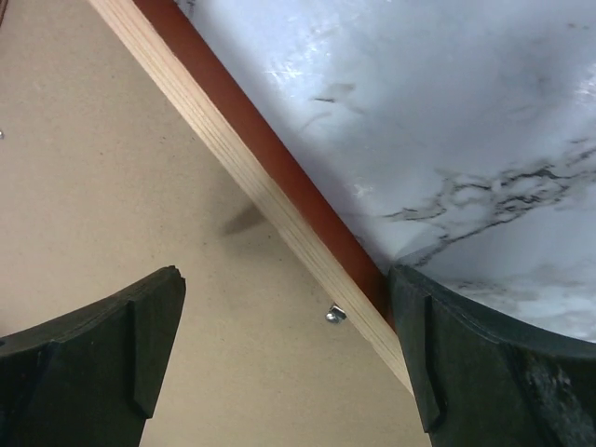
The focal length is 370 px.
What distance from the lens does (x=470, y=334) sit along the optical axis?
0.260 ft

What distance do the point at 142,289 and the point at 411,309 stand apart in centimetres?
8.7

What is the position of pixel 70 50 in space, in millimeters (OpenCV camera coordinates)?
(-95, -72, 149)

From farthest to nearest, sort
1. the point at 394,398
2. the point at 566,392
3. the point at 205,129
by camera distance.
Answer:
the point at 394,398, the point at 205,129, the point at 566,392

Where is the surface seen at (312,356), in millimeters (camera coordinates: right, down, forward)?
(6, 70, 196)

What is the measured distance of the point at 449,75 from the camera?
0.350ft

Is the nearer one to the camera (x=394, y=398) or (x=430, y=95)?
(x=430, y=95)

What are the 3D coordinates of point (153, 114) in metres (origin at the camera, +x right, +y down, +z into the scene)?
(-0.062, -0.047, 0.153)

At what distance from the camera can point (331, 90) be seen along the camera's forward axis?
122 millimetres

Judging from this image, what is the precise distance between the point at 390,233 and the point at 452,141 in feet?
0.139

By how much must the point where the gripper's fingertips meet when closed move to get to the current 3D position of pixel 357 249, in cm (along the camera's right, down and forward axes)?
(2.9, -1.0, 0.0)

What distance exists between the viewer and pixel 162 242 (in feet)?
0.618

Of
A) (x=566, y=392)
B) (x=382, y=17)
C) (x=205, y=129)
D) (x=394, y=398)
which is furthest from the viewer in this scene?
(x=394, y=398)

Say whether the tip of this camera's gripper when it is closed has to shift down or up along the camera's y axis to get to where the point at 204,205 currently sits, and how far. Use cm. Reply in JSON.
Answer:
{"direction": "up", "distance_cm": 2.9}

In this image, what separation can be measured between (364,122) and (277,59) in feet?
0.119

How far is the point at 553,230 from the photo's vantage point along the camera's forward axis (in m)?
0.119

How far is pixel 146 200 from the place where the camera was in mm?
178

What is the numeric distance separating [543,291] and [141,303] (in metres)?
0.138

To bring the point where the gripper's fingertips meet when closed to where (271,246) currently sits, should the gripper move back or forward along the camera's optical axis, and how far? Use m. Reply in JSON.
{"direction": "forward", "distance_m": 0.019}

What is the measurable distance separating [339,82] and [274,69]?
0.024 meters

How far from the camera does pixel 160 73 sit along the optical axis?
0.128 meters

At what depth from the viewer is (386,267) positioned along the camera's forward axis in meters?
0.152

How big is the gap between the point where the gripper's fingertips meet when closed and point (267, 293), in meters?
0.039

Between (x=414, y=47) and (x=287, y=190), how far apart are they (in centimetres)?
6.2

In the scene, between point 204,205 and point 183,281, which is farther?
point 204,205

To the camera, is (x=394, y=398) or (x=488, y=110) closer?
(x=488, y=110)

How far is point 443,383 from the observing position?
3.70 inches
